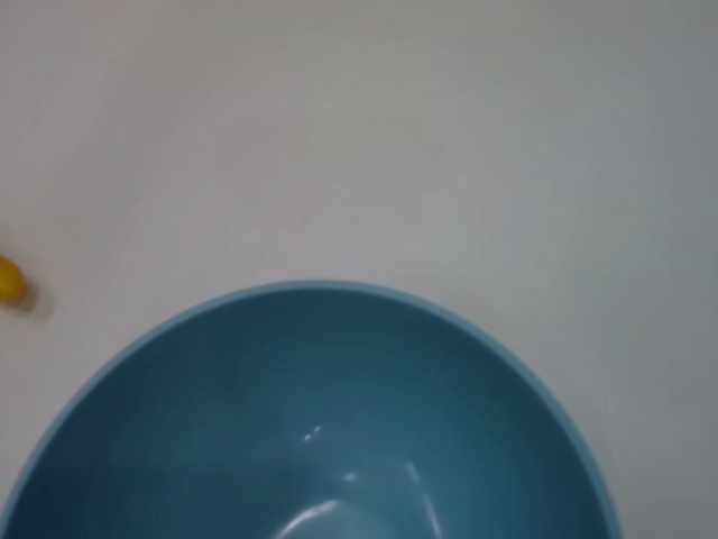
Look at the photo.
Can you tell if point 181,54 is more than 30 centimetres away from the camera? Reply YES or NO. YES.
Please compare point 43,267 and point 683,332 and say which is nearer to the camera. That's point 683,332.
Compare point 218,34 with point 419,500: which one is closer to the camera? Point 419,500 is nearer the lens.
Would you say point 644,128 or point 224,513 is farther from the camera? Point 644,128, it's more distant.
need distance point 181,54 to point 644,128 Roughly 23.3 centimetres.
